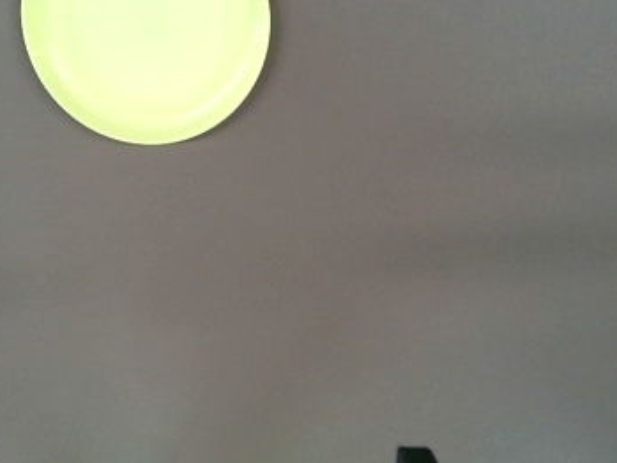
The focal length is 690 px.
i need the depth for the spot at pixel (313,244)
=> 589 millimetres
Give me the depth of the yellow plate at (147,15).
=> 507 millimetres
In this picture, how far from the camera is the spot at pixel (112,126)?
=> 530 millimetres
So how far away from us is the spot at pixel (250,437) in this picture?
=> 655 millimetres
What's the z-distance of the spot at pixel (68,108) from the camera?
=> 518 millimetres
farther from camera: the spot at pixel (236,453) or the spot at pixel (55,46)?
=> The spot at pixel (236,453)
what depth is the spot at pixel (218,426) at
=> 648 millimetres
